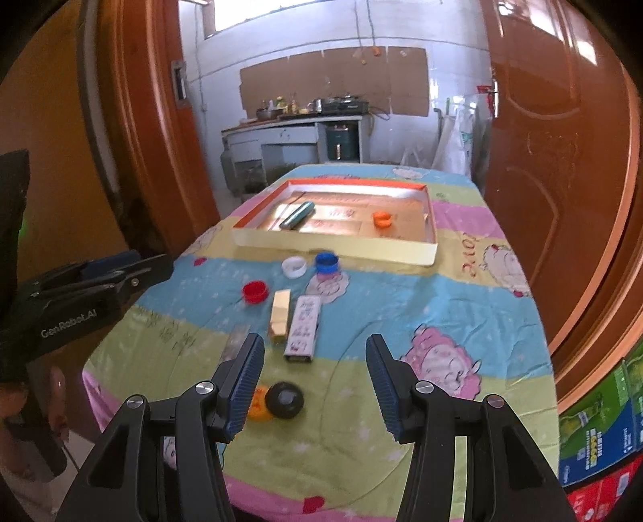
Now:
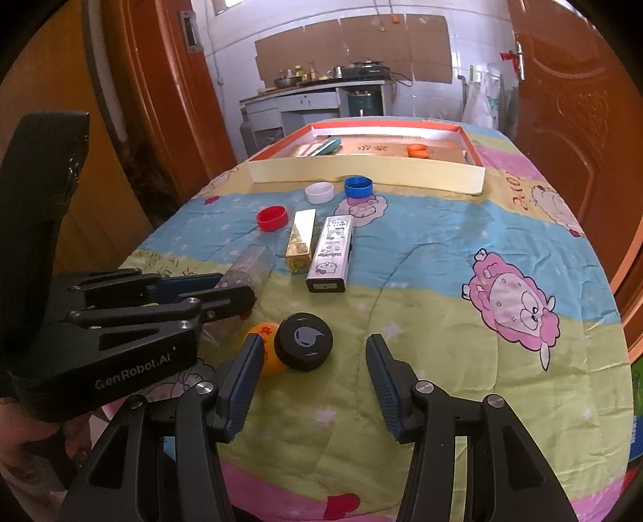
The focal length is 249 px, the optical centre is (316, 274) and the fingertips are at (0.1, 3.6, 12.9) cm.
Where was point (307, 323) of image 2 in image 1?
[286, 388]
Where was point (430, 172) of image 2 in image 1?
[388, 248]
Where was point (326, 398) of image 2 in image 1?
[300, 437]
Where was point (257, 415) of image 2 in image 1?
[254, 449]
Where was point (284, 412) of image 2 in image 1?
[273, 447]
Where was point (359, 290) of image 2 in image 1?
[322, 362]
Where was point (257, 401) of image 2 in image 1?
[254, 439]
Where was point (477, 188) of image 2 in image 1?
[429, 261]
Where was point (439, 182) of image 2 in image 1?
[396, 256]
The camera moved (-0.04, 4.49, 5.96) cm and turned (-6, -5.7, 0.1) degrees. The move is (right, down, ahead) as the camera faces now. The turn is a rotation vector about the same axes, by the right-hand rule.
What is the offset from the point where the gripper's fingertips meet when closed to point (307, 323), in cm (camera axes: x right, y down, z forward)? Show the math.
Same point in image 1: (286, 388)
Lens distortion: too large to triangulate
Estimated depth ≈ 12.7 cm
Right of the camera = (x - centre x) · depth / focal length = (307 - 316) · 12.7 / 249 = -0.5 cm
Down from the camera = (y - centre y) · depth / focal length = (323 - 274) · 12.7 / 249 = 2.5 cm
From the fingertips = (right, down, depth) - fingertips = (-0.5, 2.5, 12.7) - (0.1, 3.6, 12.9) = (-0.6, -1.1, -0.2) cm
Between the fingers? maybe
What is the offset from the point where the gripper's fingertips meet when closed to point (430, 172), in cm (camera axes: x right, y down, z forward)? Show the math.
Same point in image 1: (388, 248)
Lens distortion: too large to triangulate
Estimated depth ≈ 22.6 cm
Right of the camera ≈ 11.9 cm
Down from the camera ≈ -10.8 cm
From the fingertips = (right, down, depth) - fingertips = (11.9, -10.8, 22.6) - (0.1, 3.6, 12.9) = (11.8, -14.4, 9.7) cm
Between the fingers? no
